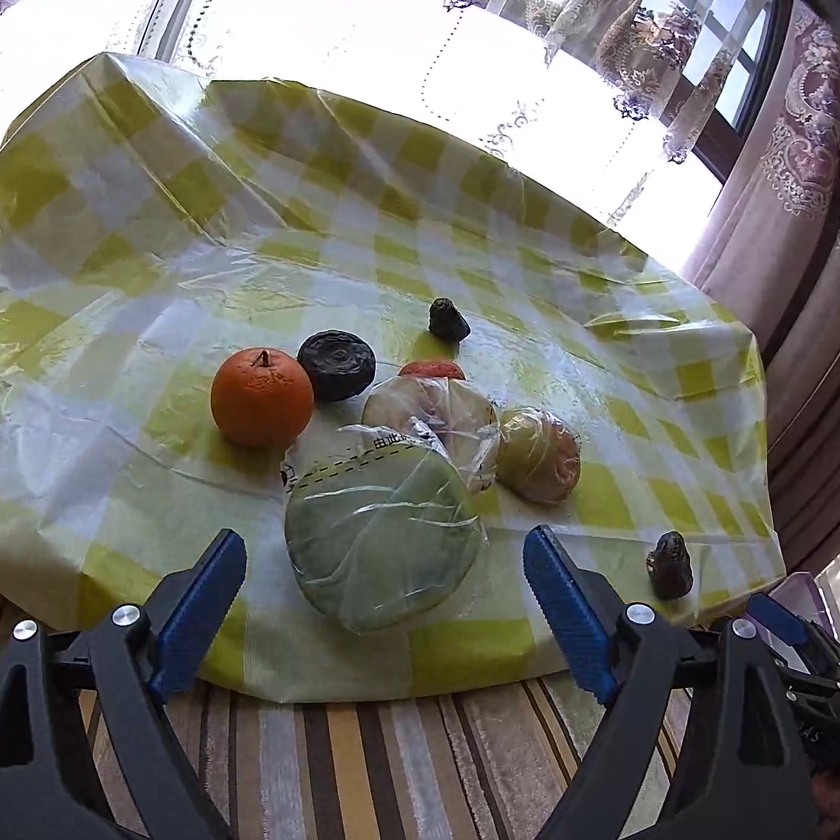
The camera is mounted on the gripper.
<question>Considering only the small dark fruit at <448, 318> and the wrapped yellowish-brown fruit at <540, 462>, is the wrapped yellowish-brown fruit at <540, 462> in the foreground or the background?</question>
<answer>The foreground</answer>
<question>If I'm facing the camera, should I look to my left or right of the wrapped yellowish-brown fruit at <540, 462> to find the wrapped green fruit at <382, 543>?</question>
<answer>Right</answer>
<question>If the robot visits the dark flattened fruit at <336, 366> first and then the wrapped yellowish-brown fruit at <540, 462>, which way does it travel between them, right or left?</question>
<answer>Right</answer>
<question>If the wrapped yellowish-brown fruit at <540, 462> were perfectly sharp in this shot, would any blur on the wrapped green fruit at <382, 543> come from it being behind the focus or in front of the focus?</question>
<answer>In front of the focus</answer>
<question>If the orange at <262, 399> were slid sideways to the farther side edge of the photo, which edge would it reach, right or left?</question>
<answer>Right</answer>
